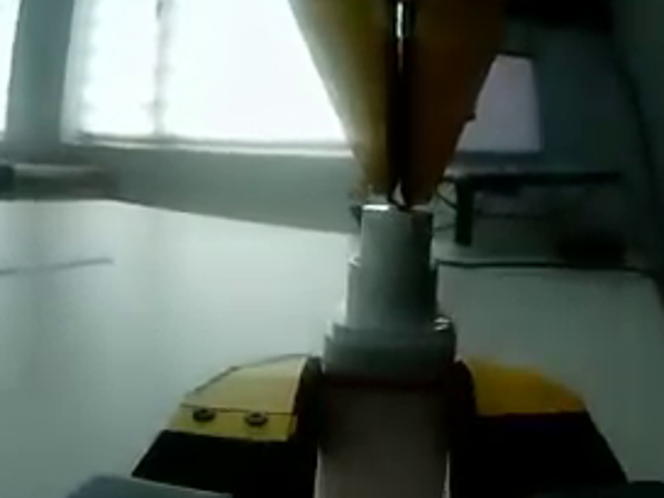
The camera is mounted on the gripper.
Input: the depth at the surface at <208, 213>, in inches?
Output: 67.8 in from the camera.
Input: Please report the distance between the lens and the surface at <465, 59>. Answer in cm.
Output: Looks like 10.9 cm.
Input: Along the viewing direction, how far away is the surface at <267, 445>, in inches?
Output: Around 3.3 in.
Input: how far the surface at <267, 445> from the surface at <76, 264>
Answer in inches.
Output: I'd say 20.8 in.
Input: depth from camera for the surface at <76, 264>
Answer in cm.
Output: Its depth is about 53.9 cm.
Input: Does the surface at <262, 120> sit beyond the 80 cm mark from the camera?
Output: yes
